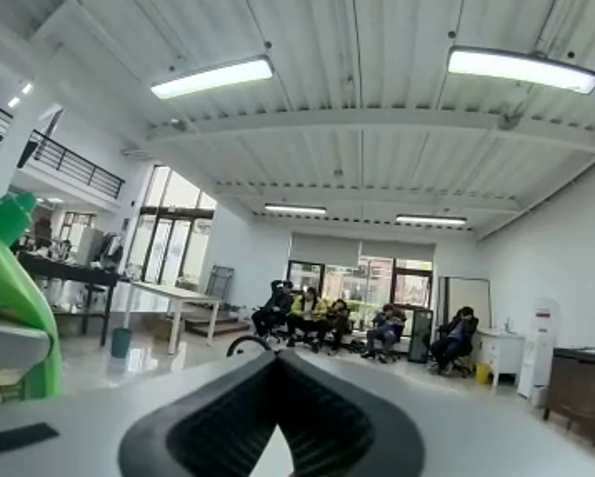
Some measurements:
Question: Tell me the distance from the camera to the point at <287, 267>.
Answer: Approximately 6.06 m.

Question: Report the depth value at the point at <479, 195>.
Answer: Approximately 3.74 m.

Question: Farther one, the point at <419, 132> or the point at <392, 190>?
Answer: The point at <392, 190>.

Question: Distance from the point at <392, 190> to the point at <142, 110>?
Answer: Approximately 4.04 m.

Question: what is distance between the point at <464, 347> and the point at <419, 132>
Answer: Approximately 3.82 m.

